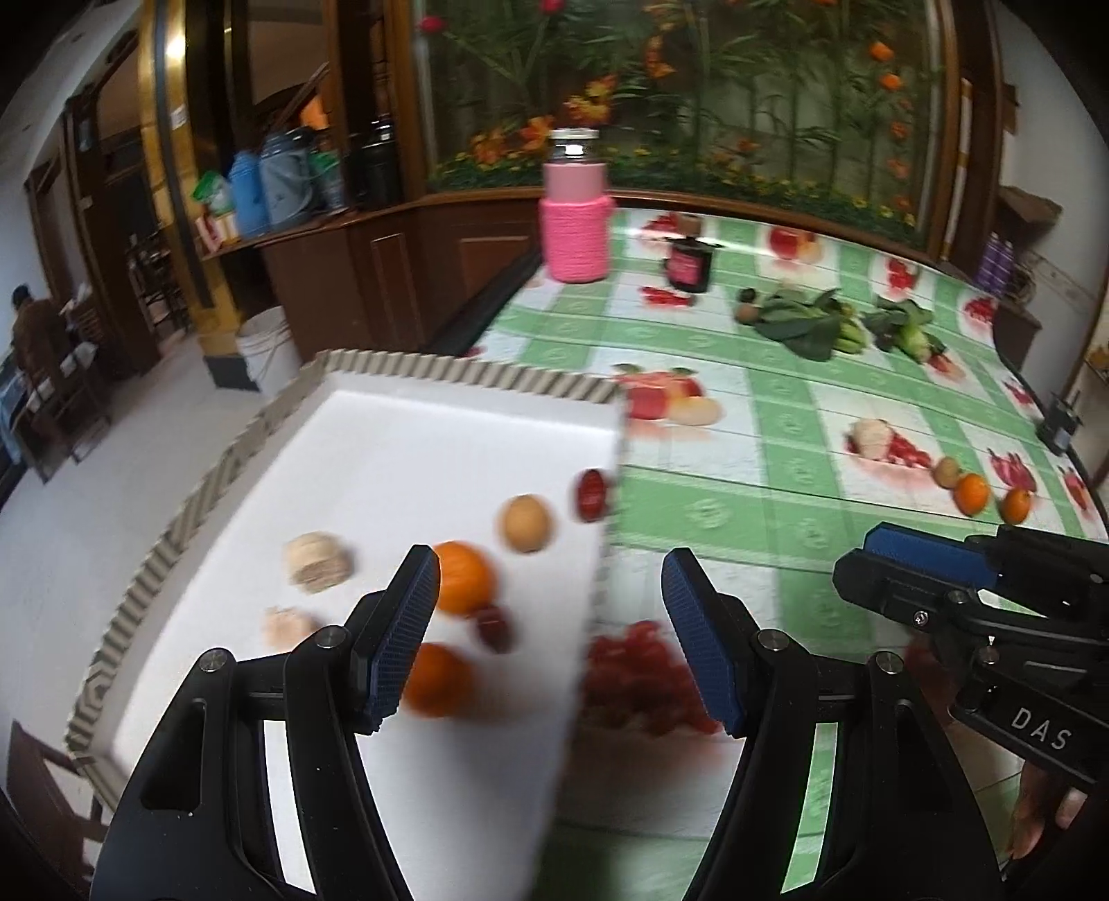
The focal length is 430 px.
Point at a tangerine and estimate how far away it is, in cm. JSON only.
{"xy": [468, 580], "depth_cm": 16.8}
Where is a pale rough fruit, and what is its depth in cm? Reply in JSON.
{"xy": [317, 561], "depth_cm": 17.2}
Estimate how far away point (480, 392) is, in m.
0.279
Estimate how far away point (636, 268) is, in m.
0.526
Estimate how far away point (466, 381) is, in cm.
27.7
